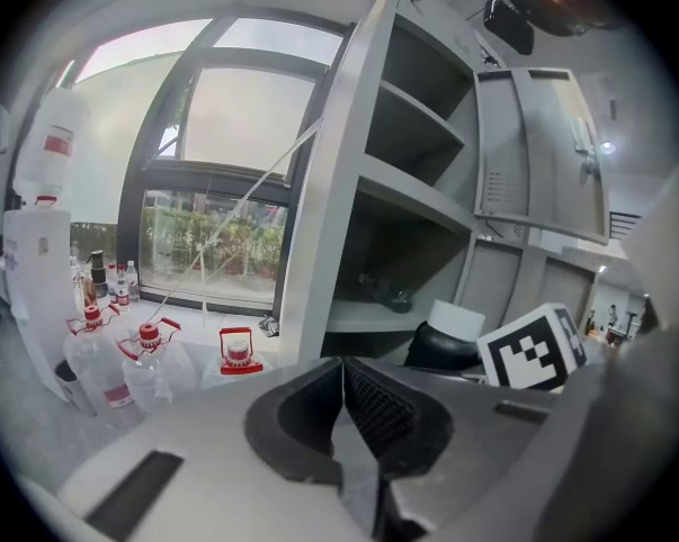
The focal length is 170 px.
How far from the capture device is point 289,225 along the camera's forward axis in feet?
2.615

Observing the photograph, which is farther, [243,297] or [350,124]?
[243,297]

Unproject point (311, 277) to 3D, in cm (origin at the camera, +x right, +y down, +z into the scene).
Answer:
(-3.2, 0.7, 18.9)

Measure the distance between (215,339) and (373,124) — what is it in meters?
0.881

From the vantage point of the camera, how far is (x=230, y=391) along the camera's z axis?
5.7cm

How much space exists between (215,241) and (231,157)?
43.8cm

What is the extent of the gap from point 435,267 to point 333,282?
28.2 cm

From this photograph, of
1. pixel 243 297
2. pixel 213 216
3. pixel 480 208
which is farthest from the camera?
pixel 243 297

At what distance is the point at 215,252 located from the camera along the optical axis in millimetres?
754

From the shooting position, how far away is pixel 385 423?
64 millimetres

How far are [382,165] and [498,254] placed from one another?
25.8 centimetres

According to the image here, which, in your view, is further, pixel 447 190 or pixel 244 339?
pixel 244 339

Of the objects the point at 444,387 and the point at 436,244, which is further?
the point at 436,244

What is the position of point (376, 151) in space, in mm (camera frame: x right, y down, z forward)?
(113, -369, 453)

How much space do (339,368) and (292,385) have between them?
0.125ft

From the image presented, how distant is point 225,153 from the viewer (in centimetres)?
67.7

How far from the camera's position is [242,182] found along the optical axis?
0.687 meters

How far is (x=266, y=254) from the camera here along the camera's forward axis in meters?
0.840

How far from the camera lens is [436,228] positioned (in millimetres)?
367

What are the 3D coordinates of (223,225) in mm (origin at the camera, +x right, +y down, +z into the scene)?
(-375, -149, 480)

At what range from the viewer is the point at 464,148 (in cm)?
29.4

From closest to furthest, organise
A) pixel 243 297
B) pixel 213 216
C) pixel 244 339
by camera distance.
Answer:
1. pixel 244 339
2. pixel 213 216
3. pixel 243 297

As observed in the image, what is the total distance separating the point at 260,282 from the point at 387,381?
0.911m
